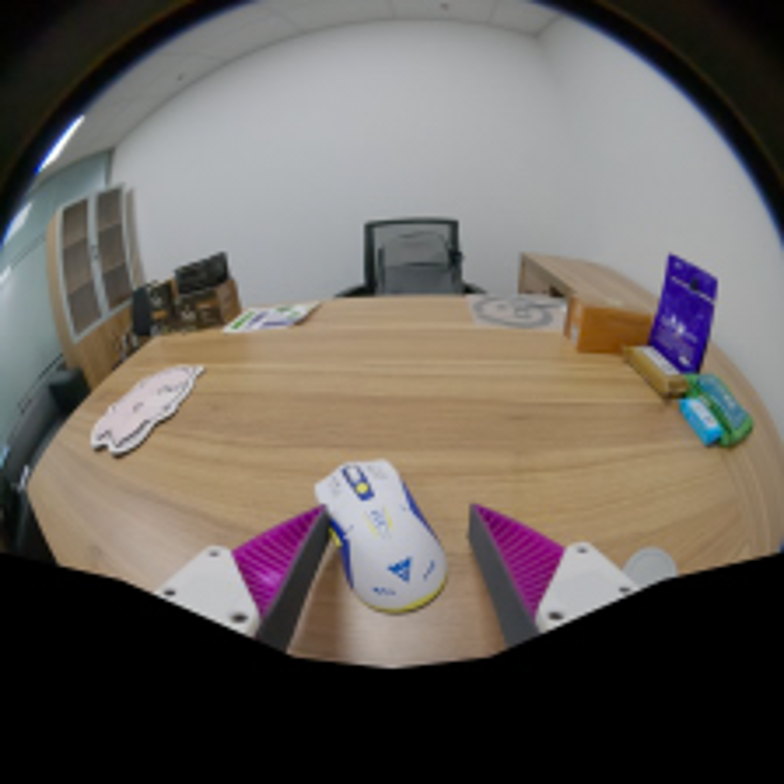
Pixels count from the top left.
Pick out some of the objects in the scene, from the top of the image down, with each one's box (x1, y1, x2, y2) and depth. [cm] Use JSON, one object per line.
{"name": "black office chair", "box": [336, 217, 486, 298], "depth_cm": 115.0}
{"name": "wooden cabinet", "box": [518, 252, 658, 315], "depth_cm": 96.9}
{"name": "brown small box", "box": [175, 276, 242, 332], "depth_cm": 60.3}
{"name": "brown small box", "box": [147, 280, 178, 336], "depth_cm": 60.1}
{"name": "brown small box", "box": [564, 294, 654, 354], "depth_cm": 37.6}
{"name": "gray printed mat", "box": [466, 294, 567, 332], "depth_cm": 53.3}
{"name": "colorful paper booklet", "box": [224, 301, 318, 332], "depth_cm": 62.3}
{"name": "white computer mouse", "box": [315, 458, 448, 612], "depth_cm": 15.5}

